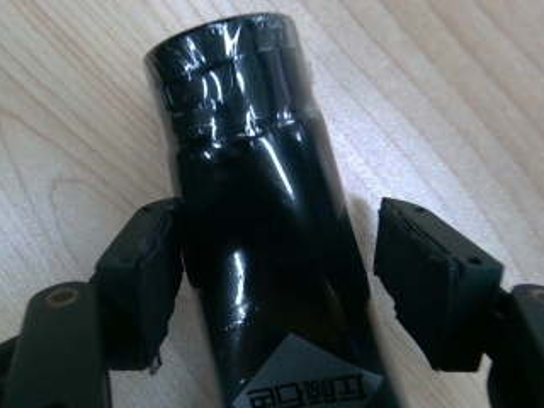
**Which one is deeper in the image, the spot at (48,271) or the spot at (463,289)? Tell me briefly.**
The spot at (48,271) is further away.

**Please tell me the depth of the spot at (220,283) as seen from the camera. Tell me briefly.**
About 7.5 centimetres from the camera.

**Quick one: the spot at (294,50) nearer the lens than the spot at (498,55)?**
Yes

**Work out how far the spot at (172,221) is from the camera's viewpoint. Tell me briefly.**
It's roughly 8.2 centimetres from the lens.

